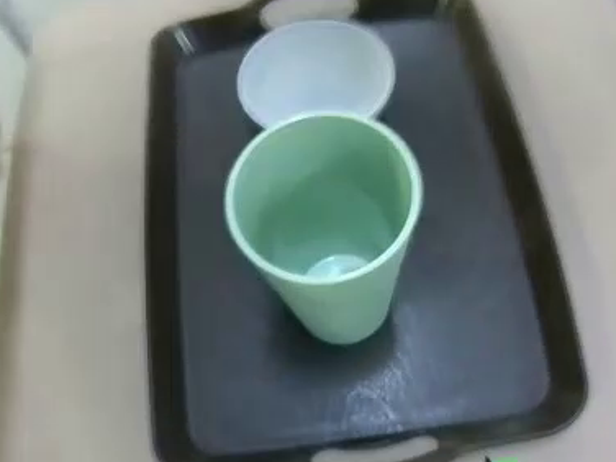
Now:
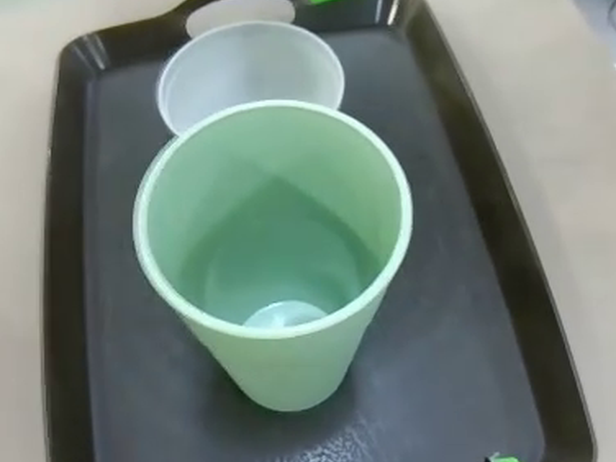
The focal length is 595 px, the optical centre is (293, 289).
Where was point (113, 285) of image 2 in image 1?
[202, 239]
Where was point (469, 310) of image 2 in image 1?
[492, 267]
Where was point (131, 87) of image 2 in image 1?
[215, 70]
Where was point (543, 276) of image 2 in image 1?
[553, 242]
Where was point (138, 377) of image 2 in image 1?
[221, 313]
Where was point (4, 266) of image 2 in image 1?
[110, 222]
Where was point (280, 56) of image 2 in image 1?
[342, 48]
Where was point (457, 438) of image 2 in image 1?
[475, 371]
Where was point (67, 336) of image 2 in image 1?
[165, 280]
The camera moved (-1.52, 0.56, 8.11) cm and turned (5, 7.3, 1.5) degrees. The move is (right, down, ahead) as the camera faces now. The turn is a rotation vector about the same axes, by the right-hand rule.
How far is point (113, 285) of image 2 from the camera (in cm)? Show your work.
Match in image 1: (202, 239)
Lens distortion: small
With the camera's turn undone = (202, 239) rotated by (-5, -7.3, -1.5) degrees = (122, 294)
Parallax in x = 122 - 113 = 9 px, too small to triangulate
Depth ~ 35.2 cm
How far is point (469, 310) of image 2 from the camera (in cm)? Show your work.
Match in image 1: (492, 267)
Lens distortion: too large to triangulate
Depth ~ 34.1 cm
